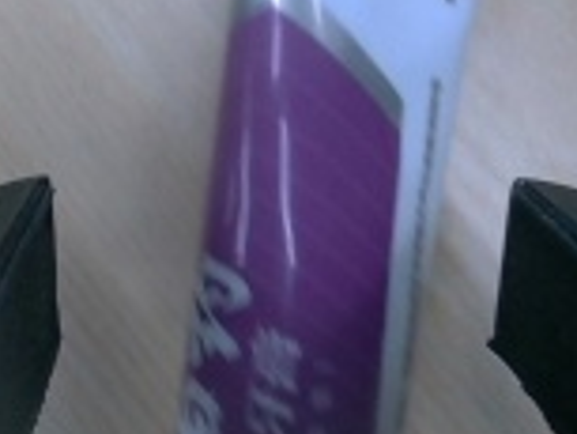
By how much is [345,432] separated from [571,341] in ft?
0.09

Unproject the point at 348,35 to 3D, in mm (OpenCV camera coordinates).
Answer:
(7, -21, 96)

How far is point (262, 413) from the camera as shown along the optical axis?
96 mm

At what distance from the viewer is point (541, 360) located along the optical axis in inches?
3.69

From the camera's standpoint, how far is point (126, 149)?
0.12 metres

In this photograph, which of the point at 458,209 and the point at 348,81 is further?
the point at 458,209

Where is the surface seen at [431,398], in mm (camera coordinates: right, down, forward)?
(22, 28, 130)

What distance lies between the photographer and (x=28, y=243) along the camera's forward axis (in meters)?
0.09

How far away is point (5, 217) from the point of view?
85 millimetres

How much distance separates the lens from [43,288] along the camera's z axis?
94mm

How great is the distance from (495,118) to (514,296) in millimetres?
38

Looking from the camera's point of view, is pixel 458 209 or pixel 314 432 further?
pixel 458 209

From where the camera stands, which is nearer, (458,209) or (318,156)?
(318,156)

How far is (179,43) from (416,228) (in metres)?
0.05

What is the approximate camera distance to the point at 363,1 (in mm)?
97

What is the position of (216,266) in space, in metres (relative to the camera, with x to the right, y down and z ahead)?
(-0.009, 0.006, 0.096)

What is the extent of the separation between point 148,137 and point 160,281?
0.02 metres

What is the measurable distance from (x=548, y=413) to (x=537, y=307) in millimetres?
11

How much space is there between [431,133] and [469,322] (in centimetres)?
3.7

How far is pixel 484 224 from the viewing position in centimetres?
12.9

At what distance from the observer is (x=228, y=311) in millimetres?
96
